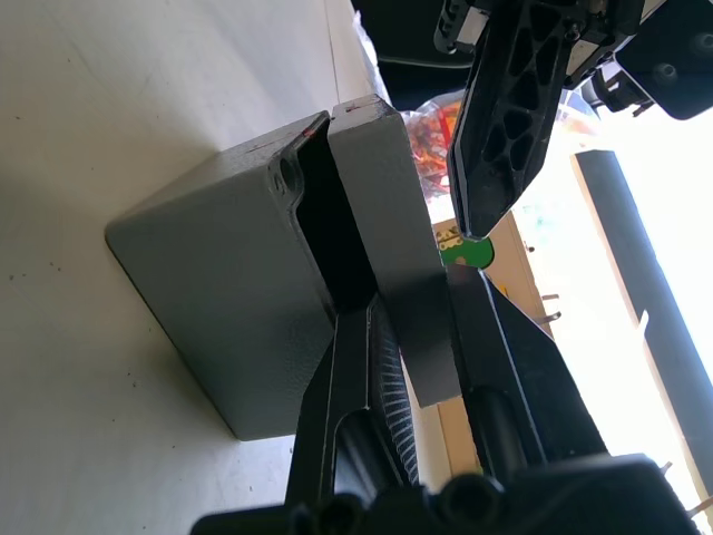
The depth offset of pixel [506, 98] relative to the box at [211, 290] is 31 mm.
As for pixel [273, 294] and pixel [299, 438], the farther away is pixel [273, 294].
The segment joining pixel [401, 227] and the box at [211, 290] has a length of 43 mm.
The camera is separated from pixel [5, 358] by 67 mm.
The distance between the camera and pixel [401, 227] comes out to 87 mm.
